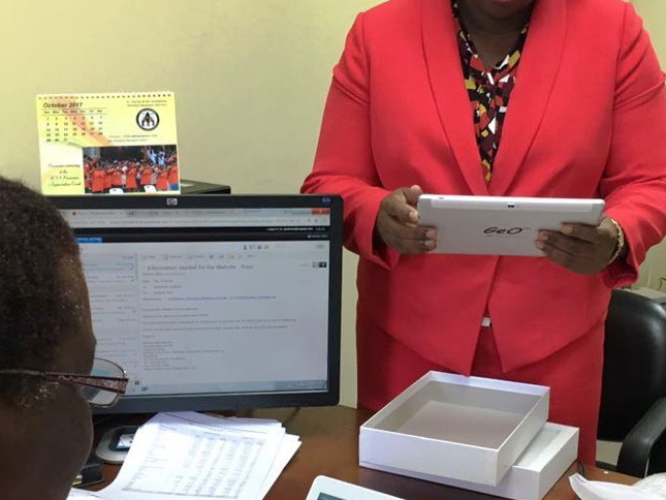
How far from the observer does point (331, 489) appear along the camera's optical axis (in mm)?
1086

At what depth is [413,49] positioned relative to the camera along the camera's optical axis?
1588 mm

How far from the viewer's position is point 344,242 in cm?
154

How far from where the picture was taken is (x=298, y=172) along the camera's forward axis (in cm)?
264

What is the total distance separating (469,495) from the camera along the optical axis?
131 cm

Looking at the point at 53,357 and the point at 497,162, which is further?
the point at 497,162

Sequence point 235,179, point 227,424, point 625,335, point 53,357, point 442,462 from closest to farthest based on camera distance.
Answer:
1. point 53,357
2. point 442,462
3. point 227,424
4. point 625,335
5. point 235,179

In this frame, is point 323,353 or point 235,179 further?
point 235,179

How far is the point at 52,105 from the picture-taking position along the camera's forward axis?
1471 millimetres

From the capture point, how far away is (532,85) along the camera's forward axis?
1.54m

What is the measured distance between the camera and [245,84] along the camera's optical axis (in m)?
2.47

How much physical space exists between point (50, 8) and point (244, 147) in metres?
0.63

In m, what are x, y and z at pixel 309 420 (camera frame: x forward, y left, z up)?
(1.57, 0.04, -0.28)

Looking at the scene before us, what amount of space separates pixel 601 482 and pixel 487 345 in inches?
14.3

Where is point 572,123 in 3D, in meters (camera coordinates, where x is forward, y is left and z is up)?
(1.52, -0.38, 0.20)

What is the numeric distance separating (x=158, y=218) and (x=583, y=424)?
778 mm

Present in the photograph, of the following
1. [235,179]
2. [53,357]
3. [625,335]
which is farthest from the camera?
[235,179]

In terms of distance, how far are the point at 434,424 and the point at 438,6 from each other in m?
0.69

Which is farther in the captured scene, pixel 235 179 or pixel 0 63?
pixel 235 179

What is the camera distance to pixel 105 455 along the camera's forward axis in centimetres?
145

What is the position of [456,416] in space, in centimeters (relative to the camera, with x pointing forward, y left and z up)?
(150, -20, -26)

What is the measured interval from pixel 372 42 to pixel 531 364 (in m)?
0.59

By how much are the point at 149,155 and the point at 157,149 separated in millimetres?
16
